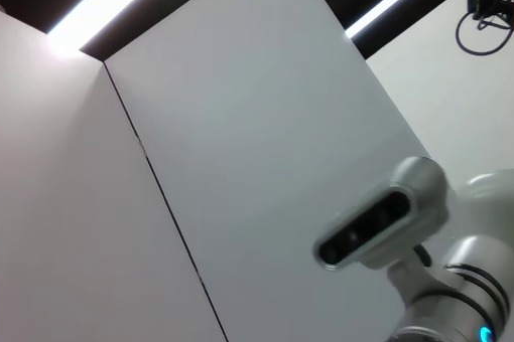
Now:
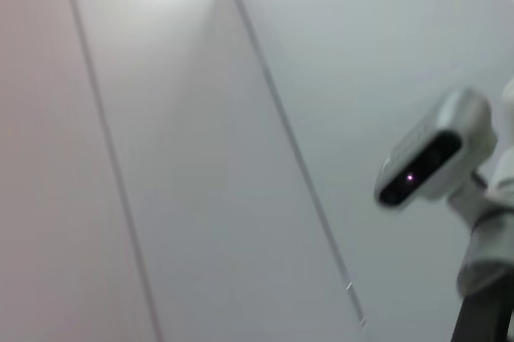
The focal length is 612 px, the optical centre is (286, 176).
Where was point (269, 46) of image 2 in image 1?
[151, 136]
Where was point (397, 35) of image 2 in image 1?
[278, 123]
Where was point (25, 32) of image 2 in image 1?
out of view
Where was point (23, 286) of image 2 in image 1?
out of view
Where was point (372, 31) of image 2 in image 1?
[254, 120]
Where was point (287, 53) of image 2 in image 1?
[170, 143]
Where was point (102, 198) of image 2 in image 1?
out of view
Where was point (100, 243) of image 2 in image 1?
out of view
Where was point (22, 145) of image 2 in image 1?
out of view
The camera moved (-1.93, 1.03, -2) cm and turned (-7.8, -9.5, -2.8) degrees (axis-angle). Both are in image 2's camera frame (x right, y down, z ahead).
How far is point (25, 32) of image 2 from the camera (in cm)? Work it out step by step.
Same point in image 1: out of view, so can't triangulate
Depth ≈ 68.7 cm
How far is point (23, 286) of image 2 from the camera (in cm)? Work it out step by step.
Same point in image 1: out of view, so can't triangulate
Depth ≈ 51.8 cm
